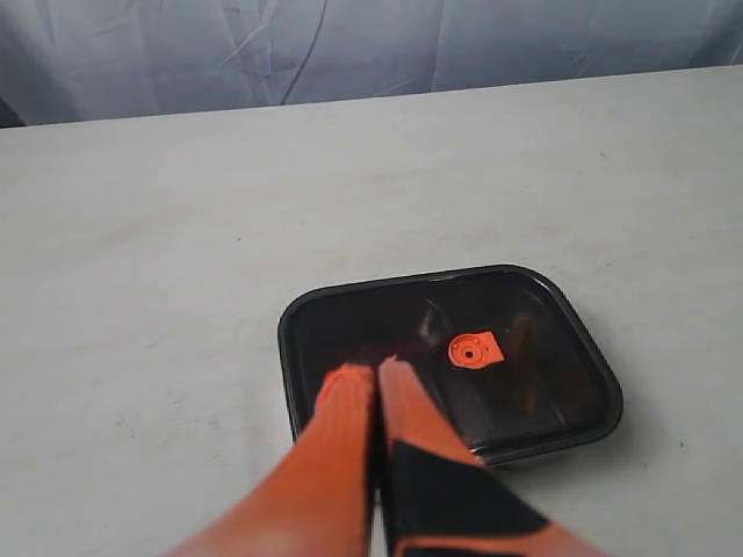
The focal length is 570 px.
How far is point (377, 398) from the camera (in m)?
0.099
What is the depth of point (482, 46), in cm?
85.0
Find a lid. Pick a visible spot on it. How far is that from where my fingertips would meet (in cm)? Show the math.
Where the fingertips would meet: at (377, 404), depth ≈ 12.0 cm
Lid: at (499, 376), depth ≈ 43.8 cm
Ahead = object depth - fingertip depth = 43.8 - 12.0 = 31.8 cm
Right of the fingertips ≈ 9.8 cm
Down from the fingertips ≈ 6.3 cm
Distance = √(ahead² + right² + down²) = √(31.8² + 9.8² + 6.3²) = 33.9 cm
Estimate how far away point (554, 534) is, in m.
0.062
